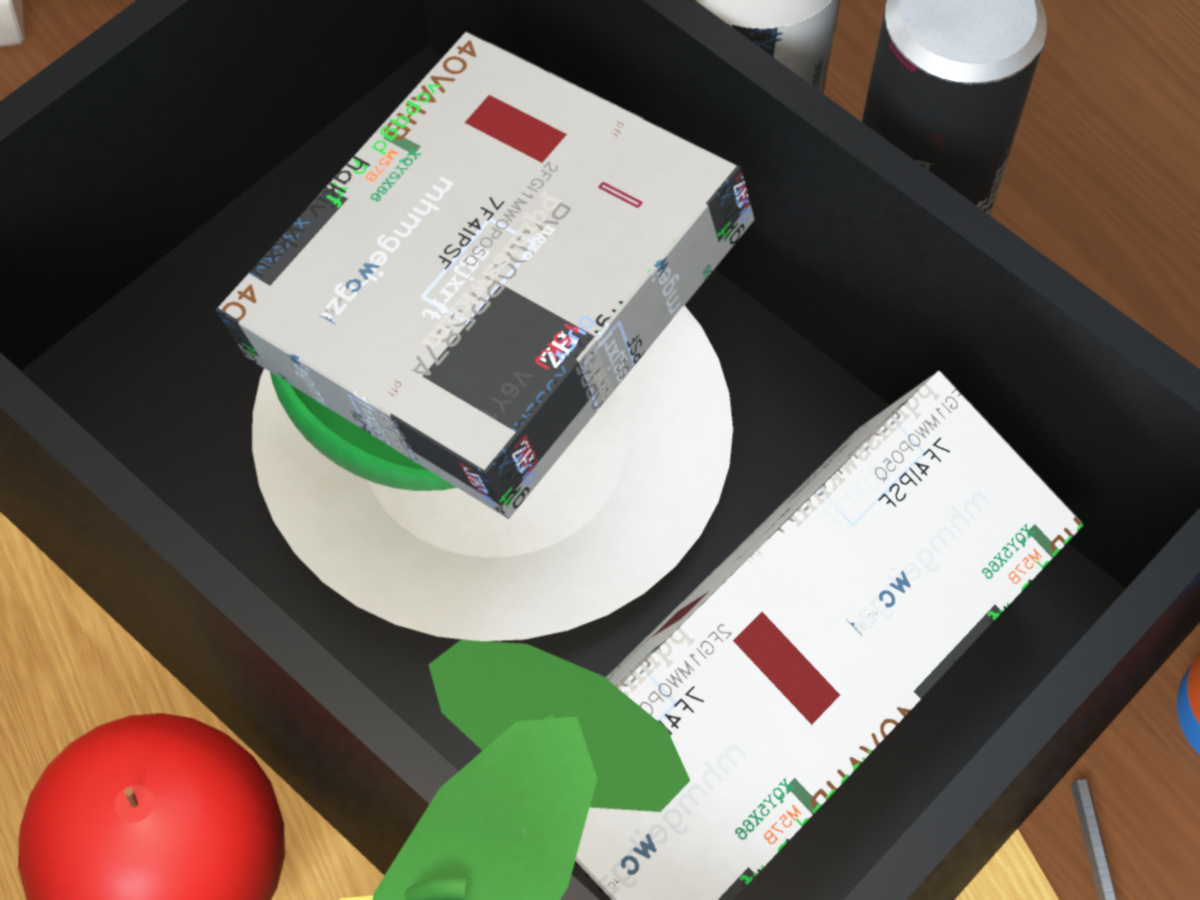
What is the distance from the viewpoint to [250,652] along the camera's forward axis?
0.654 meters

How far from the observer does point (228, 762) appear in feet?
2.245

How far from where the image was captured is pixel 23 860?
0.678 m

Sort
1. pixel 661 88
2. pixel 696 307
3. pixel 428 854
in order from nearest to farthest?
1. pixel 428 854
2. pixel 661 88
3. pixel 696 307

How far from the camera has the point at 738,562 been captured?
71.0 cm

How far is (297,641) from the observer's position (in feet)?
2.105

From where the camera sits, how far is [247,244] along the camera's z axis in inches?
33.28

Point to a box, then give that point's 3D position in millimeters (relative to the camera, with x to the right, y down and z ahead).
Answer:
(489, 269), at (-35, -57, 713)

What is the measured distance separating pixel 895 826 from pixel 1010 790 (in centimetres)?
10.7

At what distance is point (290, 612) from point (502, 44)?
0.230m

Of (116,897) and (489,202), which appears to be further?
(489,202)

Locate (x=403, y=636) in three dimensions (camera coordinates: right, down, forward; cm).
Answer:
(-6.7, 6.3, 77.0)

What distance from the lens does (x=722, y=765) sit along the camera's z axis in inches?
26.44

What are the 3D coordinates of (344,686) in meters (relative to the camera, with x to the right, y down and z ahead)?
(-0.072, 0.066, 0.635)

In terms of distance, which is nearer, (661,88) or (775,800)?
(775,800)

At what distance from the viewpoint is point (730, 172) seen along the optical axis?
71.1cm

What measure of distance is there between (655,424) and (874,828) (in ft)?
0.531

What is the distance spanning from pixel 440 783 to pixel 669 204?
0.201 meters
